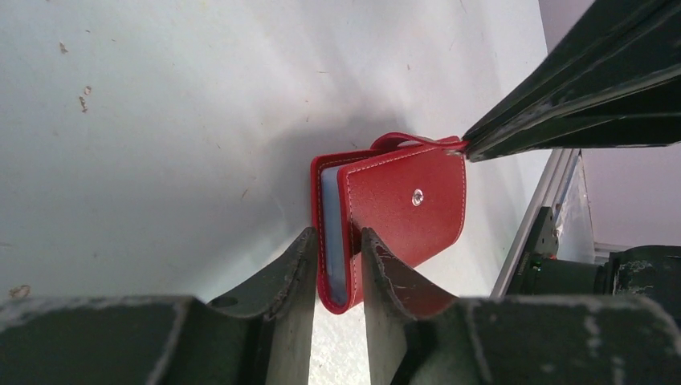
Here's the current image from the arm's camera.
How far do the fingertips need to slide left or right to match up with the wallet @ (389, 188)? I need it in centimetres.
2.4 cm to the right, more or less.
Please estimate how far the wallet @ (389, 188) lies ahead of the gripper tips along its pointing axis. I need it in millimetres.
That'd be 24 mm.
